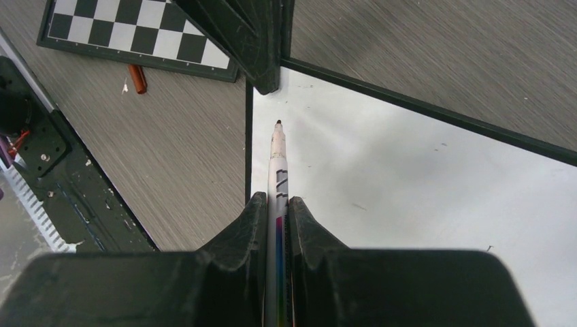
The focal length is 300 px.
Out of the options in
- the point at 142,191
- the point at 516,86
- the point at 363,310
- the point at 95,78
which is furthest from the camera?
the point at 95,78

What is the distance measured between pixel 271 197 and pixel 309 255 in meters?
0.06

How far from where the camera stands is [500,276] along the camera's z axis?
32 millimetres

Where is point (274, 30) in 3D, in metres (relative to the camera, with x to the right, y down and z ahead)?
(-0.006, -0.074, 0.159)

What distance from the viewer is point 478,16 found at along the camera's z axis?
1.042ft

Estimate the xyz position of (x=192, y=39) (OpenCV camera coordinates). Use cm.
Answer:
(-11.7, -16.0, 36.8)

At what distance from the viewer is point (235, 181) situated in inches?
14.39

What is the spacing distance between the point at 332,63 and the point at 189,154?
0.21 metres

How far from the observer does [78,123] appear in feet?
1.38

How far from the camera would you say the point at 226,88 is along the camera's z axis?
37.6 cm

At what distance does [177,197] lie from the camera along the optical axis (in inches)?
15.02

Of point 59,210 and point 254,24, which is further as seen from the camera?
point 59,210

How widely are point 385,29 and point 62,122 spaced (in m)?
0.46

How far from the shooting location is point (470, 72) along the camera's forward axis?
1.036 feet

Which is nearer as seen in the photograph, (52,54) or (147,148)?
(147,148)

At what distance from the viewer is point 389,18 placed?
33.8 centimetres

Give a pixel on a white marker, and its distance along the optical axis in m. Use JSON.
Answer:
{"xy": [277, 170], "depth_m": 0.143}

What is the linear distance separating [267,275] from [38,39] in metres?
0.53
